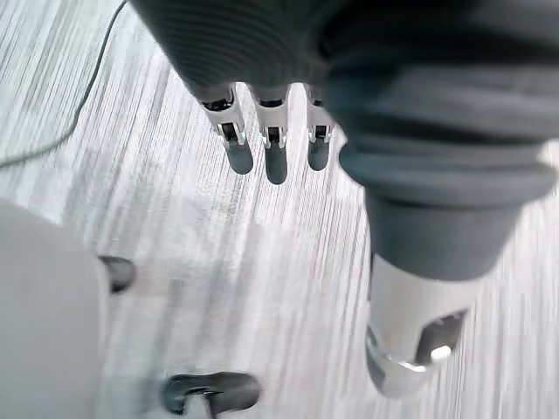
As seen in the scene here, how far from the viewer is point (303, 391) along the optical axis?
0.581 metres

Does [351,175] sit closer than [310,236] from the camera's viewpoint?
Yes

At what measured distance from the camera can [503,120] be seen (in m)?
0.041

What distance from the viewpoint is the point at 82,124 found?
48.6 centimetres

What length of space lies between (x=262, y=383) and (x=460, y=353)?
64.5 centimetres

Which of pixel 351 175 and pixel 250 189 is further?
pixel 250 189

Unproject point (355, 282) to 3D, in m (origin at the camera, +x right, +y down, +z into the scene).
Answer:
(0.176, 0.167, 0.671)

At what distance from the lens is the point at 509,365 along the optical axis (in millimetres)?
918

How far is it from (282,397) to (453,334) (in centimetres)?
61.0

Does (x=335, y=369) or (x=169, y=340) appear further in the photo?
(x=335, y=369)

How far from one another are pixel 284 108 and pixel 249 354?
21.44 inches

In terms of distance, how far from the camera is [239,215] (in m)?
0.570

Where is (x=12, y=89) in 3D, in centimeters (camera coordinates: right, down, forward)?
(-48.1, -22.5, 45.2)

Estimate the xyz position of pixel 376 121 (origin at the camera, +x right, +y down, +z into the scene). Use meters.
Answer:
(0.016, -0.017, 0.048)

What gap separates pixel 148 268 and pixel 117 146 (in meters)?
0.240

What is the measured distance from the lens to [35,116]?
460 millimetres

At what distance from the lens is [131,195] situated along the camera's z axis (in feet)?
1.636

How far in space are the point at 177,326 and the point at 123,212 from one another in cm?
23.9

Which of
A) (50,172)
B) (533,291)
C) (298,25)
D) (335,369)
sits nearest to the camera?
(298,25)

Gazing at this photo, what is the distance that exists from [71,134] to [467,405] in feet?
4.084

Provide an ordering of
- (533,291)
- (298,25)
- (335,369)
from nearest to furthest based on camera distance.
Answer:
(298,25)
(335,369)
(533,291)

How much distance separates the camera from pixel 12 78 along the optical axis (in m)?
0.453

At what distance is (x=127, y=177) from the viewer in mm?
501
